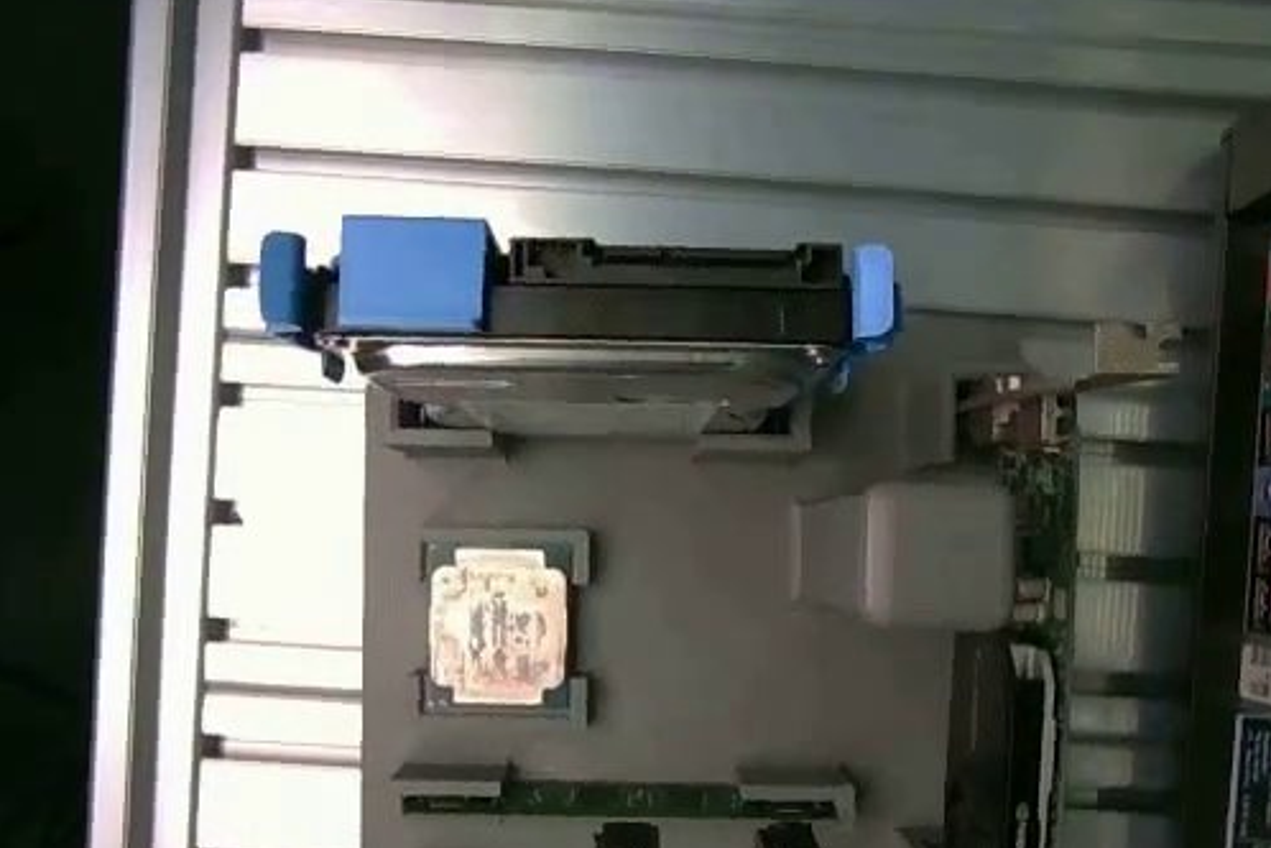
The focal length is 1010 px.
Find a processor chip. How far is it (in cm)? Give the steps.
Location: (498, 606)
Opposite edges: (498, 550), (498, 706)
Size in pixels = 706 − 550 = 156 px
Actual size ≈ 5.0 cm
Depth = focal length × actual size ÷ size in pixels = 1010 × 5.0 ÷ 156 = 32.4 cm
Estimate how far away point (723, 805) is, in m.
0.325
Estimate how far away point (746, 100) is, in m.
0.338
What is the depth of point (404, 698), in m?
0.333
